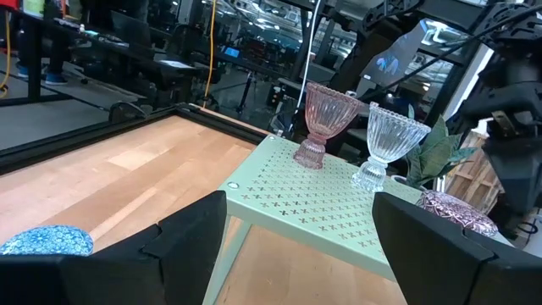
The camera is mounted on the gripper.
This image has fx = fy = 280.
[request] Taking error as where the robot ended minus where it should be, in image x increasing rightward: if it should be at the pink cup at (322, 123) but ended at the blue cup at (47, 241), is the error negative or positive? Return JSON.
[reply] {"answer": "negative"}
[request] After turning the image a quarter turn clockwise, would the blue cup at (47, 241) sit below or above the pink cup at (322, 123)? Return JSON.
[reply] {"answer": "above"}
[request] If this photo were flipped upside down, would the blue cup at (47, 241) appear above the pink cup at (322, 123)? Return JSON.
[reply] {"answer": "yes"}
